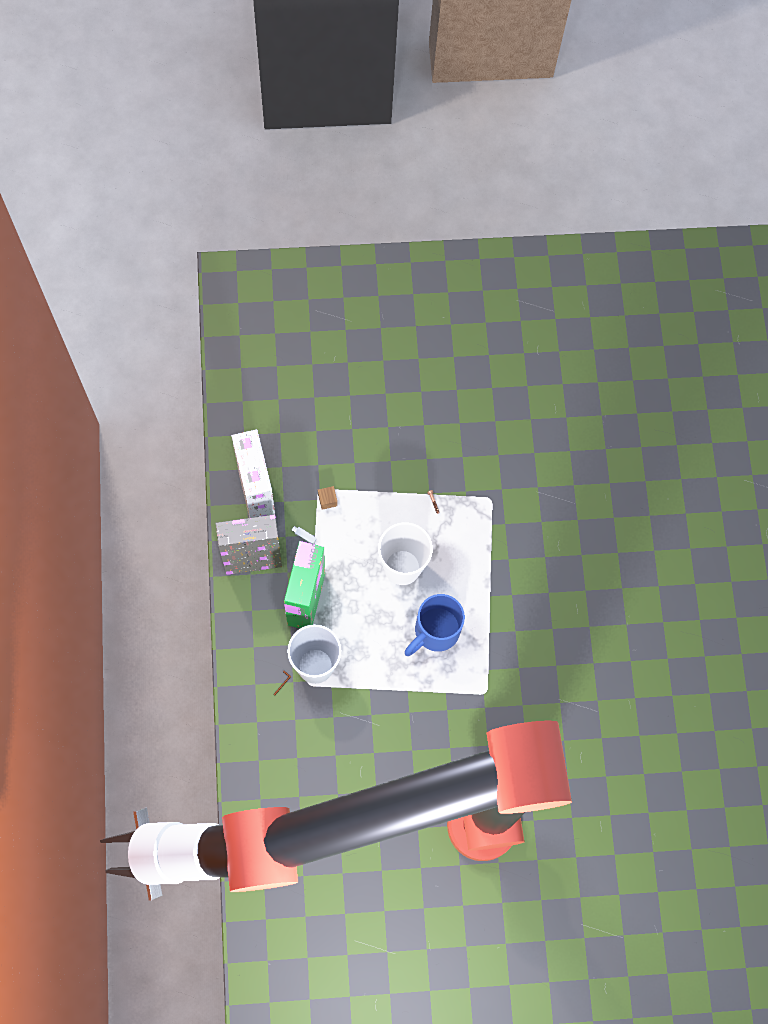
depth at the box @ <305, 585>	7.1 ft
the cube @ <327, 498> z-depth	7.7 ft
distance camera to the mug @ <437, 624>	7.6 ft
